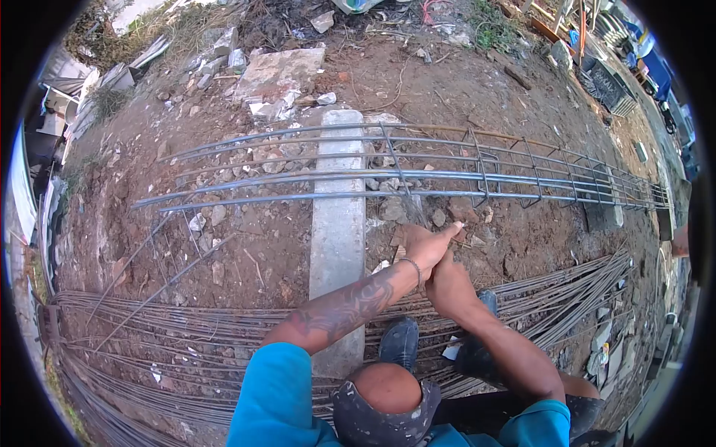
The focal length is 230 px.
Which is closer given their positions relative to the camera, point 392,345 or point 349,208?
point 349,208

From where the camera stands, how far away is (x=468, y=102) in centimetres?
74.3

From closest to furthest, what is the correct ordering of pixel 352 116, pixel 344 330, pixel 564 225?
pixel 344 330
pixel 352 116
pixel 564 225

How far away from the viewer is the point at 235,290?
634 mm

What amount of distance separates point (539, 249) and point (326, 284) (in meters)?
0.804

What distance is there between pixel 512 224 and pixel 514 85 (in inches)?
29.96

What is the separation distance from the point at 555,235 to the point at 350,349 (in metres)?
0.891

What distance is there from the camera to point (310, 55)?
2.679 feet

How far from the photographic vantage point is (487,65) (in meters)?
0.771

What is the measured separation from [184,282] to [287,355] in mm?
675

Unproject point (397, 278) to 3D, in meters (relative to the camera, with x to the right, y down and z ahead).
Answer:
(0.054, 0.068, 0.303)

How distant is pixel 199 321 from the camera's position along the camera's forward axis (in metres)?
0.574

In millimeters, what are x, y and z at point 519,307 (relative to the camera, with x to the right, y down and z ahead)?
(524, 256, 574)

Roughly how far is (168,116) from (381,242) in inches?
51.61

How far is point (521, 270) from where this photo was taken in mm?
655

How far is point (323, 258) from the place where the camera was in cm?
42.4

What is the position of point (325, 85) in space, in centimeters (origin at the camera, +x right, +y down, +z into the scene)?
(-13.0, -57.8, 79.3)

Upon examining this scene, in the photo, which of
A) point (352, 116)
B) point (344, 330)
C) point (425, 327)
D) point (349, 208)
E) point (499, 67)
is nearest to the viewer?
point (344, 330)

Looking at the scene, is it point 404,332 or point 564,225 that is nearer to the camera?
point 404,332

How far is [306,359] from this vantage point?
0.246 metres

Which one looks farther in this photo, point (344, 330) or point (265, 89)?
point (265, 89)

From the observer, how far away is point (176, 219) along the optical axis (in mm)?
667

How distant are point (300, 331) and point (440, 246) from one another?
0.233m
